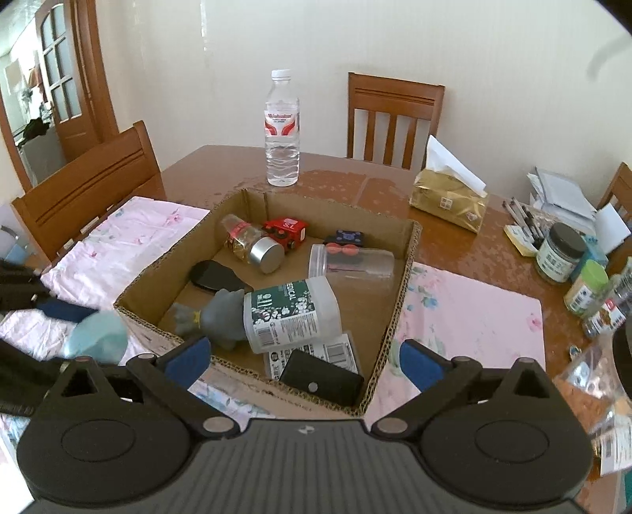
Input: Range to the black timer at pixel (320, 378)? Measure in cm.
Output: about 23.8 cm
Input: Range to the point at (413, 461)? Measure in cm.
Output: about 4.4 cm
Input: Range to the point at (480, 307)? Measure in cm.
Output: about 32.3 cm
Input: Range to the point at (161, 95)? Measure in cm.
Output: about 135.9 cm
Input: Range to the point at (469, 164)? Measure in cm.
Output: about 107.3 cm
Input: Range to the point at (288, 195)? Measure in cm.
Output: about 38.4 cm
